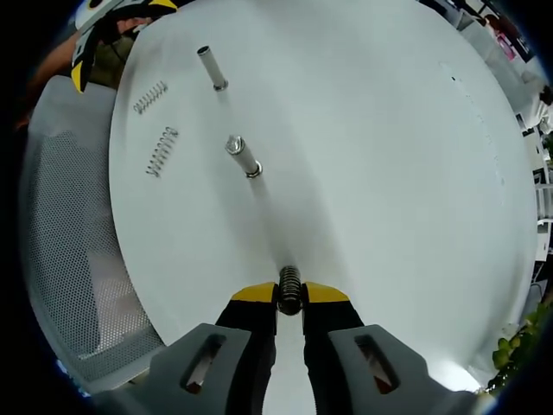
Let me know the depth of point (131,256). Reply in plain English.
Maybe 14.9 cm.
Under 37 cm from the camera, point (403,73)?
Yes
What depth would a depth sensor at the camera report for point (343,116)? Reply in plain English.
The depth is 15.7 cm.
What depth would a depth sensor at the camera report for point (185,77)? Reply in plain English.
Somewhere near 16.7 cm.
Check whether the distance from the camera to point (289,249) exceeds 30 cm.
No
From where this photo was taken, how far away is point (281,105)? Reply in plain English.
Looks like 15.9 cm.
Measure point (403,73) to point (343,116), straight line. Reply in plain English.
I get 14.7 cm.
